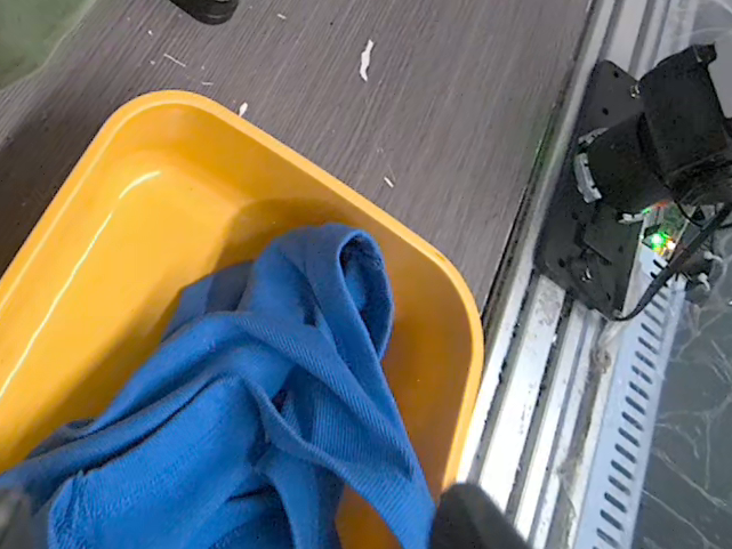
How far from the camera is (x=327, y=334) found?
0.45 m

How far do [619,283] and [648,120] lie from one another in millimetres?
115

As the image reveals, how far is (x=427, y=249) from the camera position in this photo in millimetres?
471

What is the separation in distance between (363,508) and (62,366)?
18.4cm

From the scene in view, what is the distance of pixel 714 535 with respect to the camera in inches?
23.98

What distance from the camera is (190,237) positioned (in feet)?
1.55

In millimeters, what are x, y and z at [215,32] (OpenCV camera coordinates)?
(-106, -161, 519)

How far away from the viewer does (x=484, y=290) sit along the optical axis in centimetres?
57.7

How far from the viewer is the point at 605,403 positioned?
1.954ft

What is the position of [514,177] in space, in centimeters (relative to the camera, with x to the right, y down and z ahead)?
(10.9, -7.4, 61.4)

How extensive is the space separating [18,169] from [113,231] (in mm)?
68

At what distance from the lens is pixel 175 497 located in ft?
1.29

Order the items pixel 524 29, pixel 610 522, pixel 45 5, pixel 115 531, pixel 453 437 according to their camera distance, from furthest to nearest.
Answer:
pixel 524 29
pixel 610 522
pixel 453 437
pixel 115 531
pixel 45 5

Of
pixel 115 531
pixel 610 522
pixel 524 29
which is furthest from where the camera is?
pixel 524 29

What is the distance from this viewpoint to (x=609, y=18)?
0.70m

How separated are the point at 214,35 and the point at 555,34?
0.31 meters

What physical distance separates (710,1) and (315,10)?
1.383 ft

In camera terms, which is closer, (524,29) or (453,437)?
(453,437)

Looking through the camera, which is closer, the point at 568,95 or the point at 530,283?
the point at 530,283

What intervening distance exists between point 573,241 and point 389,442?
0.27m

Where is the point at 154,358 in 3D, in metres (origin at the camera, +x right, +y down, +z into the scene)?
(-0.113, 0.041, 0.412)

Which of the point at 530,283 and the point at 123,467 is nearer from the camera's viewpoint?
the point at 123,467

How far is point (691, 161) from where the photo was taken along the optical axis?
1.799ft
